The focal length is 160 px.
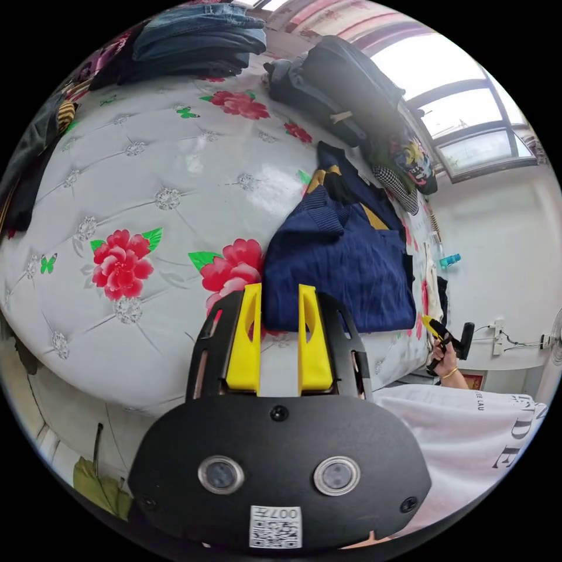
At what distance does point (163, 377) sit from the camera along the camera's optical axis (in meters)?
0.154

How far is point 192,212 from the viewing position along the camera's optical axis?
0.663 ft

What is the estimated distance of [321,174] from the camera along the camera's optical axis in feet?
1.050

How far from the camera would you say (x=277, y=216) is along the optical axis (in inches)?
10.69

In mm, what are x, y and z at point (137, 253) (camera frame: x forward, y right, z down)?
(160, -187, -41)

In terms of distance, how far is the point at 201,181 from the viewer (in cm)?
21.0

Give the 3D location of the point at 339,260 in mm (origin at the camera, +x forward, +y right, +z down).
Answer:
(309, 109, -50)

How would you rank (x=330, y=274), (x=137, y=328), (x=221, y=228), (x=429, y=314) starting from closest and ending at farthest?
1. (x=137, y=328)
2. (x=221, y=228)
3. (x=330, y=274)
4. (x=429, y=314)

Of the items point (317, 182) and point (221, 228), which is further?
point (317, 182)

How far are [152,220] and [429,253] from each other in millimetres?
1540

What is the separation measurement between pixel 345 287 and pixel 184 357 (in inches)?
11.96

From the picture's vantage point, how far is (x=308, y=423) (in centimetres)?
4.3

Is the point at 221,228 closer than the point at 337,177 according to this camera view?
Yes

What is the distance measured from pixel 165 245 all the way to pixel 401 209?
1037 millimetres

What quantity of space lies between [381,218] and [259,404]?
63.5cm

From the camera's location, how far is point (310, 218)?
0.877 feet

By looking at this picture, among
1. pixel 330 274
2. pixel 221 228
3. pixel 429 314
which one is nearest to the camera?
pixel 221 228

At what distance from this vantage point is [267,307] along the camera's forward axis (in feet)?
0.744

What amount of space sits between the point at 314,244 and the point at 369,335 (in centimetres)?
27.9

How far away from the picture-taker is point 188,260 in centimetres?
19.6

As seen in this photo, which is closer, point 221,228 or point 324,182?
point 221,228

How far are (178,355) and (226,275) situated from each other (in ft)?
0.408

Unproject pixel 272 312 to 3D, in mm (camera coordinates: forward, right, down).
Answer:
(229, -15, 37)
